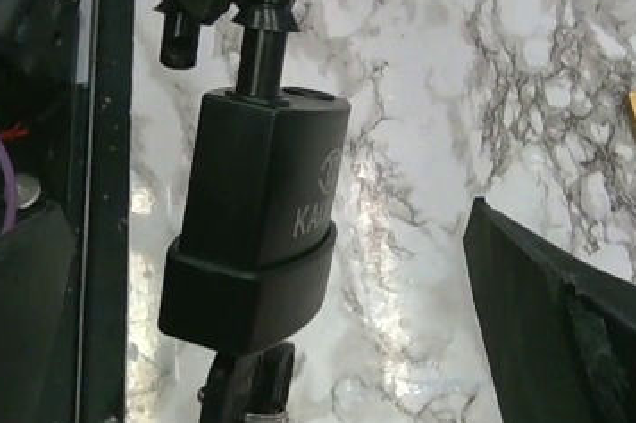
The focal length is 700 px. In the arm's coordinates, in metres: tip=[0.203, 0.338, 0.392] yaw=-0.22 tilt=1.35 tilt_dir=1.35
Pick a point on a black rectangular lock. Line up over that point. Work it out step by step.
Black rectangular lock: at (251, 254)
Where the gripper would land: (265, 230)
Gap right in the image ≈ -0.002 m
Gap up in the image ≈ -0.012 m
Image right, in the arm's axes = (cos(yaw), sin(yaw)) = (cos(-0.22), sin(-0.22)) = (0.976, -0.218)
Image up, in the arm's axes = (-sin(yaw), cos(yaw)) = (0.218, 0.976)
Move = gap right × image right + gap up × image up = -0.002 × (0.976, -0.218) + (-0.012) × (0.218, 0.976) = (-0.005, -0.011) m
Target = tip + move = (0.203, 0.338) + (-0.005, -0.011) = (0.198, 0.327) m
Distance to move = √((-0.005)² + (-0.011)²) = 0.012 m
Lined up before moving (within 0.02 m)? 0.012 < 0.02, so yes
